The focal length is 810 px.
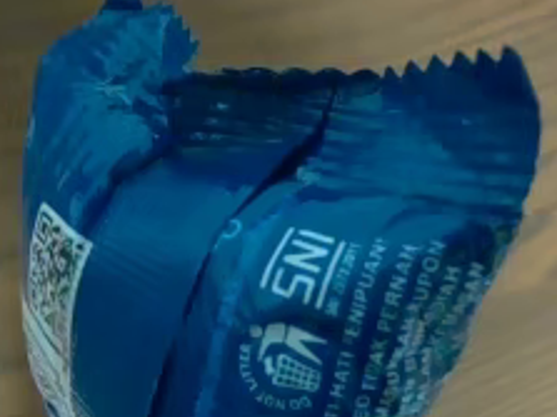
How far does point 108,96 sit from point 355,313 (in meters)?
0.036

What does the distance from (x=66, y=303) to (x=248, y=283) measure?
23 mm

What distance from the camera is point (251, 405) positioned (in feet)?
0.222

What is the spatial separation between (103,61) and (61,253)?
0.023 m

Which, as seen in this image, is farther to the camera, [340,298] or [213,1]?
[213,1]

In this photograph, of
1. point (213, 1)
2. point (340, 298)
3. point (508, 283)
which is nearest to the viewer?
point (340, 298)

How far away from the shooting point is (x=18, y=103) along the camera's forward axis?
0.227 metres

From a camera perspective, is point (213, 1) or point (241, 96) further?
point (213, 1)

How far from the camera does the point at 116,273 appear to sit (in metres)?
0.074

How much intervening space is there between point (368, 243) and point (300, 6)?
226 mm

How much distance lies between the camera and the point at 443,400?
12.13 inches

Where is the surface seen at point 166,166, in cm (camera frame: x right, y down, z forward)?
(-1.1, -0.4, 7.6)

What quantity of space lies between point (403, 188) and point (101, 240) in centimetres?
2.8

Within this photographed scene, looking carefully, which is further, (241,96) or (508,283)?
(508,283)

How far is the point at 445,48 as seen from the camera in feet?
1.035

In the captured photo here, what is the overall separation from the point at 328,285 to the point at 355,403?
1.0 centimetres

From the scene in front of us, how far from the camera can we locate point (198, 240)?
6.9cm

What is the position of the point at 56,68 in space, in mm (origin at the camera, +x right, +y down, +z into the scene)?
(-25, -16, 90)

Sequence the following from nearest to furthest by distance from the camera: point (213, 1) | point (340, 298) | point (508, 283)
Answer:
point (340, 298) < point (213, 1) < point (508, 283)

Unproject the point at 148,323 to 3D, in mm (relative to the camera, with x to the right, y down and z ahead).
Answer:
(-12, 10, 71)

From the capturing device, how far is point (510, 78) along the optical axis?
75mm

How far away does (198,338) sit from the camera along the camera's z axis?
6.9 cm

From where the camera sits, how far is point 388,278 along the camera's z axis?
0.065m
